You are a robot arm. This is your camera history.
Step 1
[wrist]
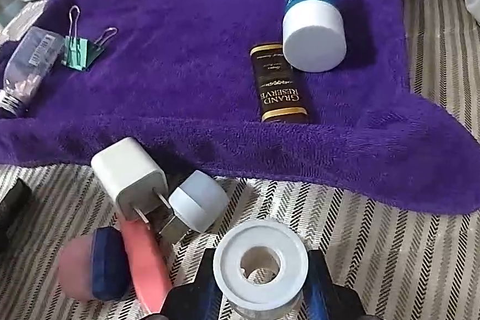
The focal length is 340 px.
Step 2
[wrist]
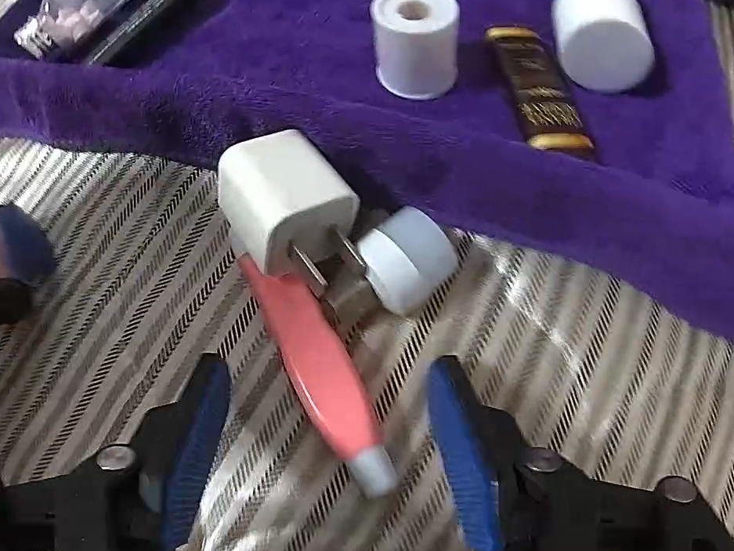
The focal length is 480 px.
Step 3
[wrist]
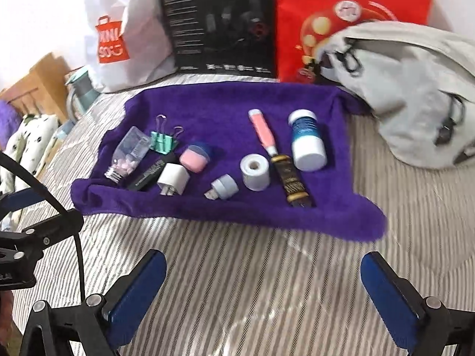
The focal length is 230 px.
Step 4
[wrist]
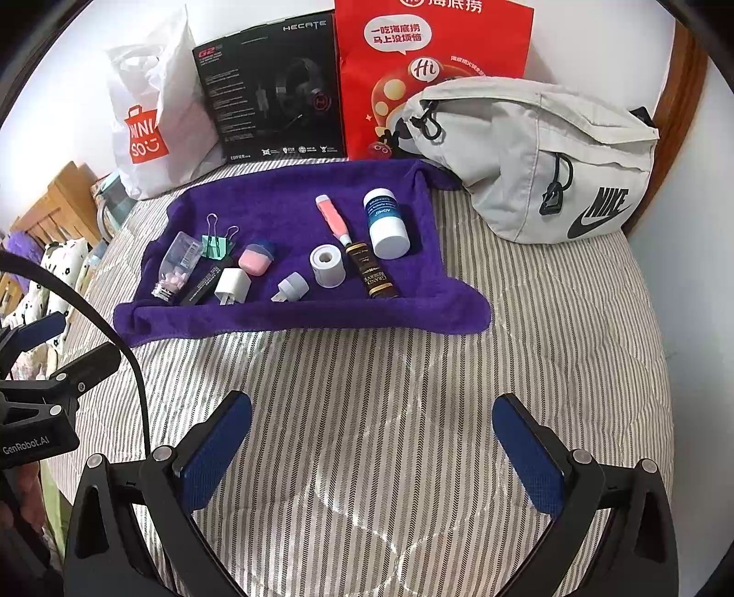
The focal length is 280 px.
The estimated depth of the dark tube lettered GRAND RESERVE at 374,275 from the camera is 26.1 cm.
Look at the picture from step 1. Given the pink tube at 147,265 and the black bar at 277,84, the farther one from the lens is the black bar.
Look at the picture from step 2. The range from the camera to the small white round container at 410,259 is 12.1 cm.
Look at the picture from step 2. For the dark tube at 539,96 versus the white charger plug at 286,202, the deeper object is the dark tube.
